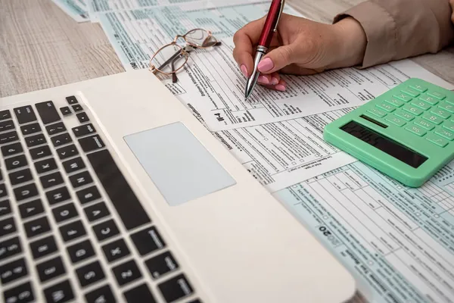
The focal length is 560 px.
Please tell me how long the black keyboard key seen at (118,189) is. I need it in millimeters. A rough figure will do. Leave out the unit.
87
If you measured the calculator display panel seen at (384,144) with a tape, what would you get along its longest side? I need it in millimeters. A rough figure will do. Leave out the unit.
102
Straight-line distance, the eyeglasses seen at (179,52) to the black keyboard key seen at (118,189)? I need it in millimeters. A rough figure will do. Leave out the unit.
335
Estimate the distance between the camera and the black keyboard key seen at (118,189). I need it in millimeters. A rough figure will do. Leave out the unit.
560
